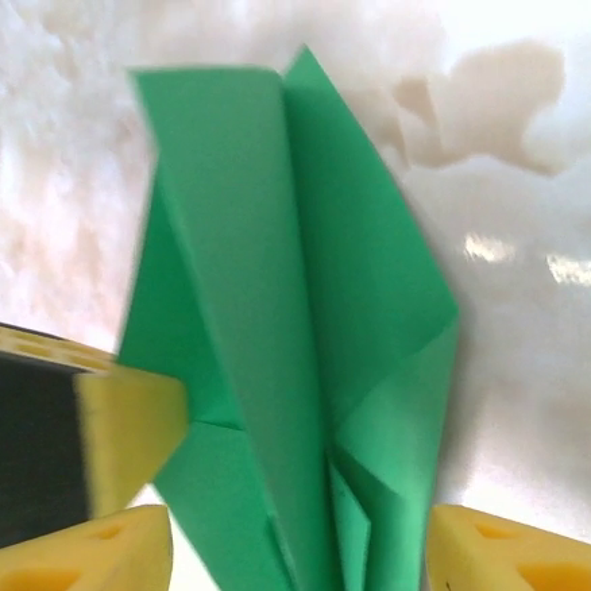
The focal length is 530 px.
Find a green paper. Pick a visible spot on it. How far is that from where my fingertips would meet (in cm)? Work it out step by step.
Where the fingertips would meet: pixel (301, 530), depth: about 9.3 cm
Green paper: pixel (301, 556), depth: about 11.7 cm
Ahead = object depth - fingertip depth = 11.7 - 9.3 = 2.4 cm
Right of the fingertips: about 0.0 cm
Down from the fingertips: about 1.5 cm
Straight-line distance = sqrt(ahead^2 + right^2 + down^2) = sqrt(2.4^2 + 0.0^2 + 1.5^2) = 2.8 cm
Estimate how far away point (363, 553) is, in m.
0.132
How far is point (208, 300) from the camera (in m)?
0.096
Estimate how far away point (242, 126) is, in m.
0.115
